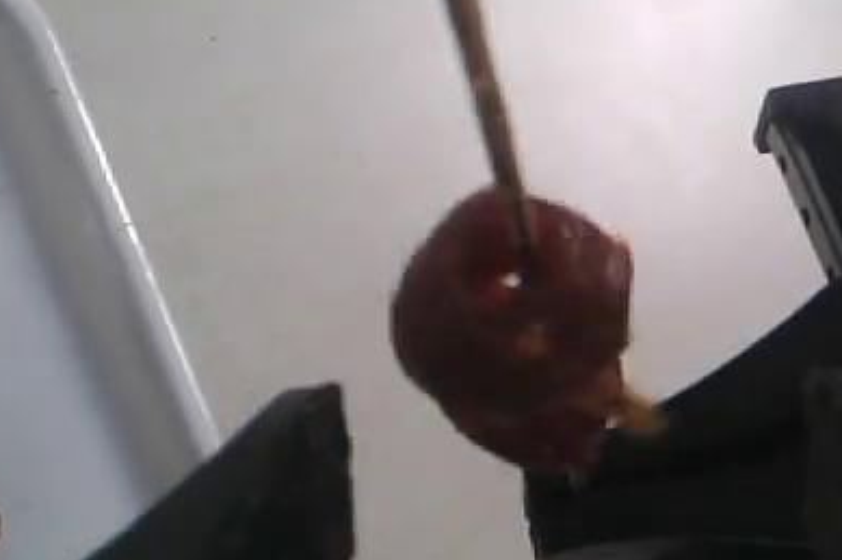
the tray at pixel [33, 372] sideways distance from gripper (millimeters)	left: 123
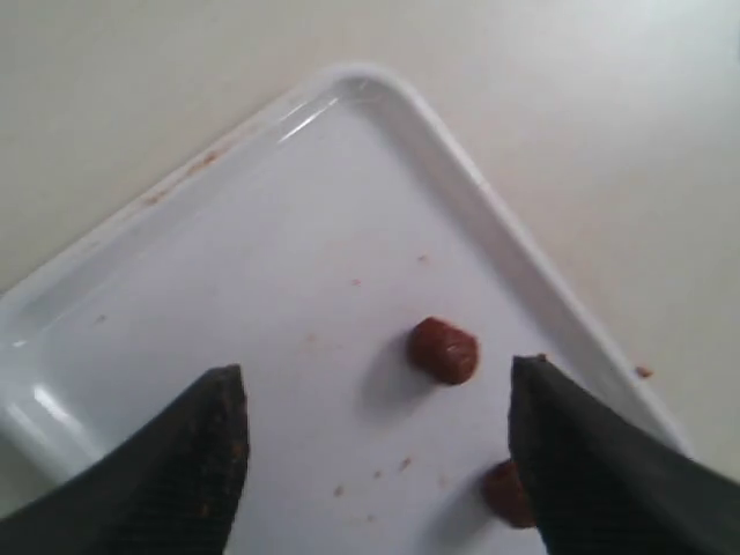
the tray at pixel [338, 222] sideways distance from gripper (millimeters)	left: 14
